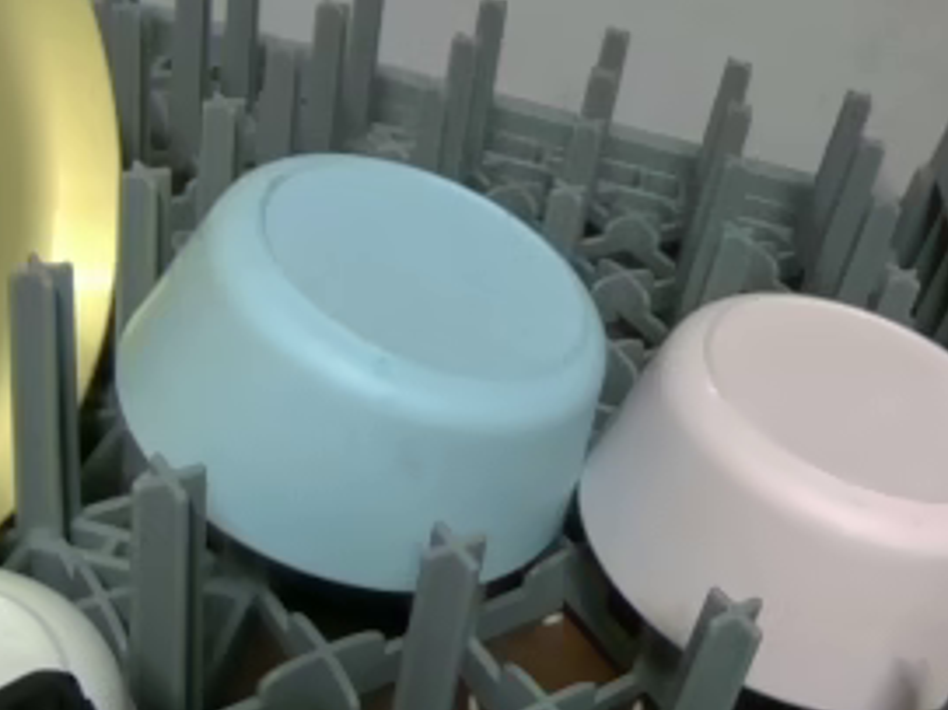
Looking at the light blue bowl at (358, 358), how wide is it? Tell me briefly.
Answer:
The light blue bowl at (358, 358): about 101 mm.
